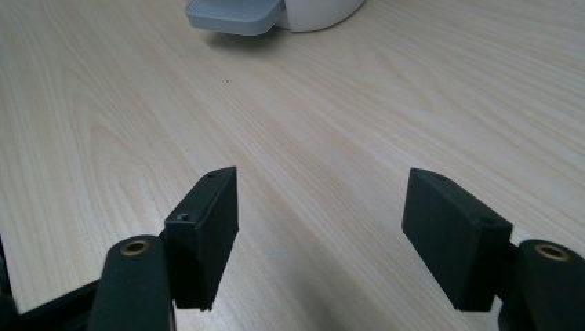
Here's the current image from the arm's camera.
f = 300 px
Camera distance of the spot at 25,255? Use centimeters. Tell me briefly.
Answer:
That's 15.8 centimetres.
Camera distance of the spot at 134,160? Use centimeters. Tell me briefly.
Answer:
That's 18.5 centimetres.
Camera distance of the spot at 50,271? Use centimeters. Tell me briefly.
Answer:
That's 15.2 centimetres.
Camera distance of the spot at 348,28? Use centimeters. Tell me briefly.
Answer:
That's 23.1 centimetres.
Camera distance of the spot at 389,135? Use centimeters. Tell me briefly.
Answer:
That's 17.4 centimetres.
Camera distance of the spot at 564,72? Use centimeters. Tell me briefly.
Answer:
That's 18.4 centimetres.
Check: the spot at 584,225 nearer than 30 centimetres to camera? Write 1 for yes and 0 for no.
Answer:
1
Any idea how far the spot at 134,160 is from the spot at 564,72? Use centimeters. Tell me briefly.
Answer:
About 27.1 centimetres.
